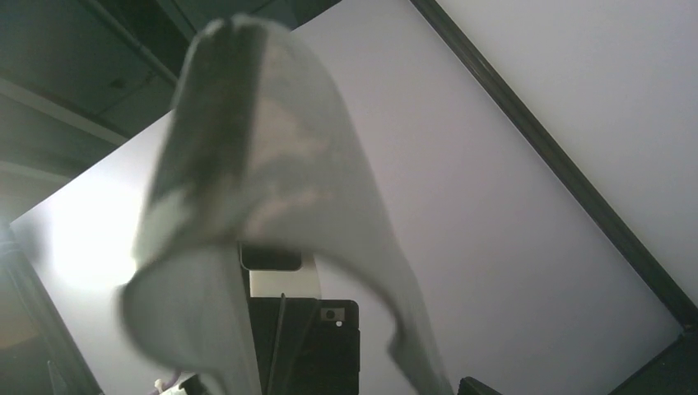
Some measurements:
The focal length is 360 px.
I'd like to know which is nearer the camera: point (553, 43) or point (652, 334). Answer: Point (553, 43) is in front.
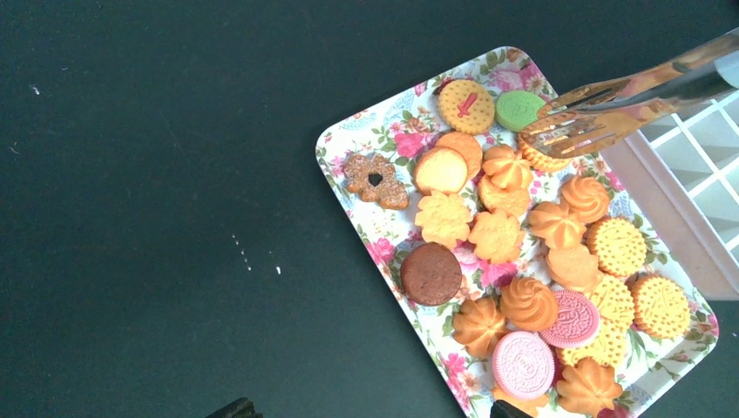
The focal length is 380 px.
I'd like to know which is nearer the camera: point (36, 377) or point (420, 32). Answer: Point (36, 377) is in front.
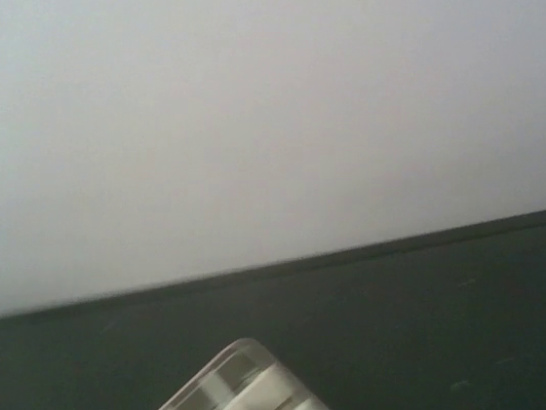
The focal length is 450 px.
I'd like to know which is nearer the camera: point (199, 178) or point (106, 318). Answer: Point (199, 178) is in front.
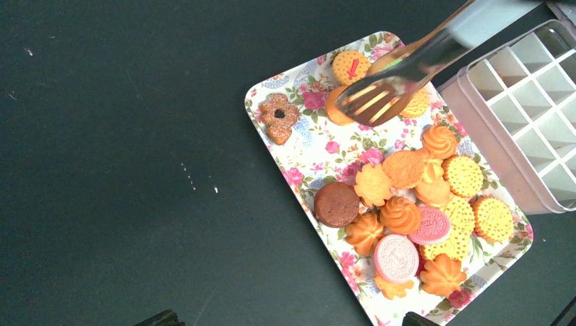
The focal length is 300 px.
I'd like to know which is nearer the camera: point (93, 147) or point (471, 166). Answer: Point (93, 147) is in front.
